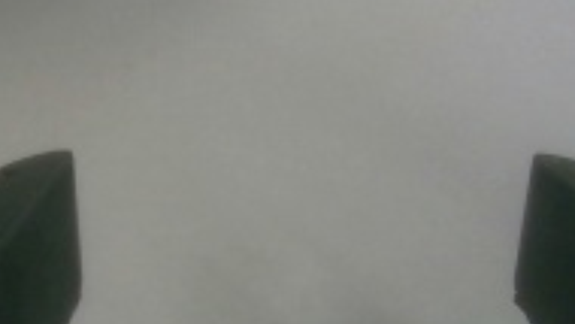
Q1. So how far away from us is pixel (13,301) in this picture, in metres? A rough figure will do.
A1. About 0.07 m.

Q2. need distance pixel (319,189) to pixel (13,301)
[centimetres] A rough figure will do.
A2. About 10 cm.

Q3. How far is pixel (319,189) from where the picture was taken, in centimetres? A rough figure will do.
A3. About 16 cm.

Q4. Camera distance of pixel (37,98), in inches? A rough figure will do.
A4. About 7 in.

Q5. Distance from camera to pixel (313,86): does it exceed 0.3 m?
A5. No.

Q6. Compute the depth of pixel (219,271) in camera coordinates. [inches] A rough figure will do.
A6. About 6 in.

